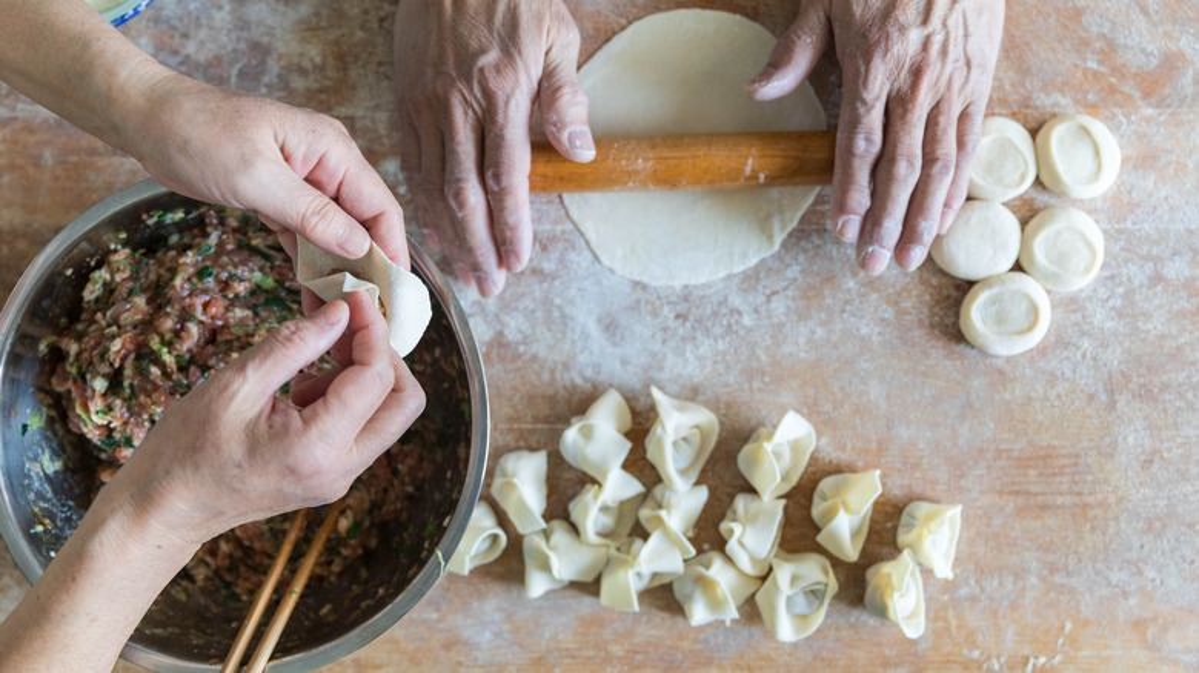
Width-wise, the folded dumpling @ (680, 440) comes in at 0.039 m.
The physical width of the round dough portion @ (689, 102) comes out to 0.130 m.
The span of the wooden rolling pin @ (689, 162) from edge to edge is 0.027 m.
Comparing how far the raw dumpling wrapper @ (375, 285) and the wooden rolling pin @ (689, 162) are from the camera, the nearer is the raw dumpling wrapper.
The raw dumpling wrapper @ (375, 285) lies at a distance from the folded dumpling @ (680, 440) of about 0.215 m.
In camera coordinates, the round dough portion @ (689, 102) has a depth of 0.695 m.
